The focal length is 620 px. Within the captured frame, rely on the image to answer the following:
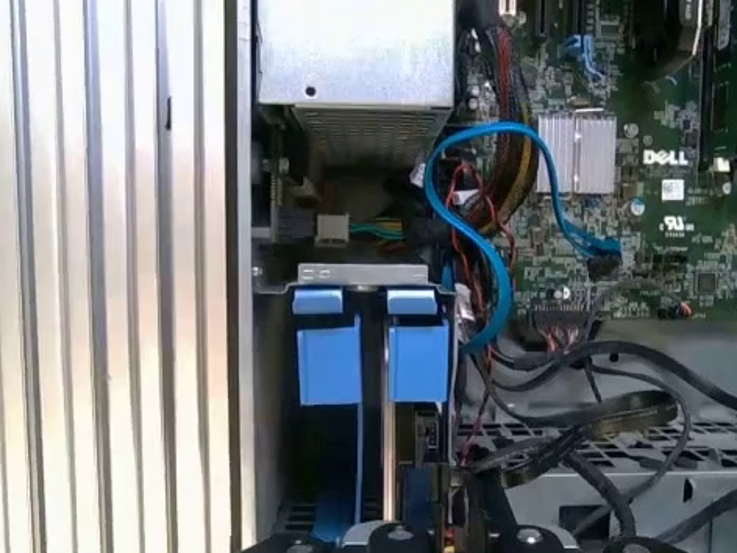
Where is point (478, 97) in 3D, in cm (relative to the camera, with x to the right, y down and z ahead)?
(5.8, -9.3, 32.5)

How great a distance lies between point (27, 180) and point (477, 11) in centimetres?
26.2

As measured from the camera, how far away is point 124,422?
36.4 centimetres

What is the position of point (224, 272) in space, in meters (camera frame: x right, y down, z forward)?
(-0.083, -0.002, 0.363)

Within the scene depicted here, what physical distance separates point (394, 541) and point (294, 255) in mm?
149

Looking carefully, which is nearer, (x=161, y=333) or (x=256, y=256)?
(x=256, y=256)

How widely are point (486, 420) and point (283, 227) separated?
19.6 centimetres

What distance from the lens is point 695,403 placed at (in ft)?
1.180

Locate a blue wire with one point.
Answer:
(500,280)

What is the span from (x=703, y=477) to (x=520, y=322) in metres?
0.124

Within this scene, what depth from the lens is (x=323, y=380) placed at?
0.211 m

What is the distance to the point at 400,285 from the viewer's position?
0.211 metres

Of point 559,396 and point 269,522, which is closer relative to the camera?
point 269,522

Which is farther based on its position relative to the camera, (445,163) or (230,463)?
(445,163)

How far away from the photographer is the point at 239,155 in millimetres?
195

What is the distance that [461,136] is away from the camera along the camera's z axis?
0.783ft

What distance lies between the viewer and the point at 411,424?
21.7 cm

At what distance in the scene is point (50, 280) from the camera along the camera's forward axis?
36.1cm
